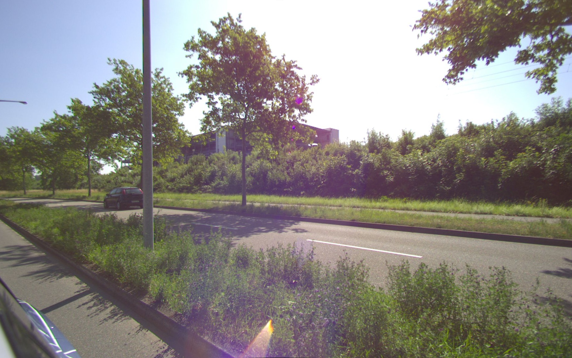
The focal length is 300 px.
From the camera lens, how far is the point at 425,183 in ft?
69.3

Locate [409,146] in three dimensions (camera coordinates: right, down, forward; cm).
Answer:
(1068, -257, 2488)

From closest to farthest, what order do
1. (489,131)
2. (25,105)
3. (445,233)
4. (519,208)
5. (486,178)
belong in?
(445,233)
(519,208)
(486,178)
(489,131)
(25,105)

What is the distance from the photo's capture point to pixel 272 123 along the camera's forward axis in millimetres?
15932

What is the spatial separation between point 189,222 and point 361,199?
14668 mm

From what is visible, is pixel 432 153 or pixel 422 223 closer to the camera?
pixel 422 223

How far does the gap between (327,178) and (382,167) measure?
463 centimetres

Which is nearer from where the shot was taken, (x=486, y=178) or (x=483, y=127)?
(x=486, y=178)

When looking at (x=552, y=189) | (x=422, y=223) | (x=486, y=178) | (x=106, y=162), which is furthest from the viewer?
(x=106, y=162)

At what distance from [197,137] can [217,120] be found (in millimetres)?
1944

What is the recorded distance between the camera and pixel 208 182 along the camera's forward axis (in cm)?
4033

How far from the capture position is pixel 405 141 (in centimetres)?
2667

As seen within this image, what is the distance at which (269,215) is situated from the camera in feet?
43.7

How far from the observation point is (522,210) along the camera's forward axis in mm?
12913

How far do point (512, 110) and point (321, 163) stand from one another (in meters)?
16.3

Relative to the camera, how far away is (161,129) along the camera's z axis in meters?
26.0

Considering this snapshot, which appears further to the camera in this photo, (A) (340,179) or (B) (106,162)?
(B) (106,162)

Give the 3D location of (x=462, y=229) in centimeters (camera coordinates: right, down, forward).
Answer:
(499, 138, 819)

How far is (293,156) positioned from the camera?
113ft

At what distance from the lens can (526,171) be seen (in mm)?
16835

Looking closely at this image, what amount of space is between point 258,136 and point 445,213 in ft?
39.2

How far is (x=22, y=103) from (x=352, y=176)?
112 feet

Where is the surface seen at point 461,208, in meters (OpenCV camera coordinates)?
(8.81, 1.46, 14.52)
